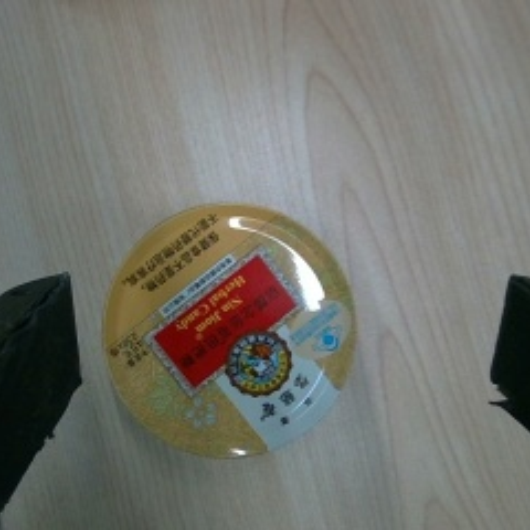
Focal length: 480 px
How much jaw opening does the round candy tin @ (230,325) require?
The true width of the round candy tin @ (230,325) is 6.7 centimetres.
